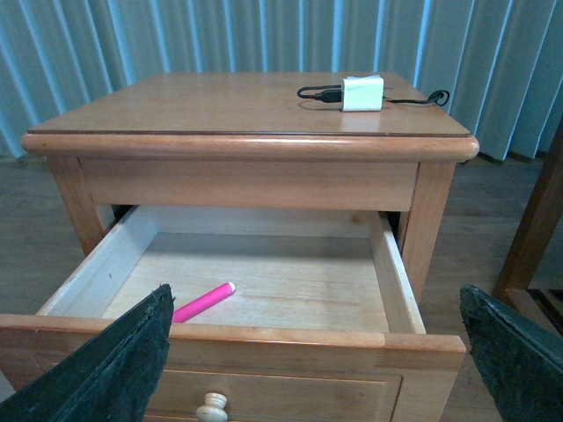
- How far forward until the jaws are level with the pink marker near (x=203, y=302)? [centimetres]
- 22.7 cm
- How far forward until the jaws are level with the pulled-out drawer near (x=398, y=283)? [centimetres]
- 19.5 cm
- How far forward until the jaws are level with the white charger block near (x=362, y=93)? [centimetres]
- 34.5 cm
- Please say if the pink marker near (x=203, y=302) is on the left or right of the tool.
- Left
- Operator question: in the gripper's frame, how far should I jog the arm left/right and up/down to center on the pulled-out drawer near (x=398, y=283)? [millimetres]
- 108 mm right and 166 mm down
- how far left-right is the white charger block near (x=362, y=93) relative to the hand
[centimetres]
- 8.4 cm right
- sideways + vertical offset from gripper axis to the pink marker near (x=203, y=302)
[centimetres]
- 10.1 cm left and 22.5 cm down
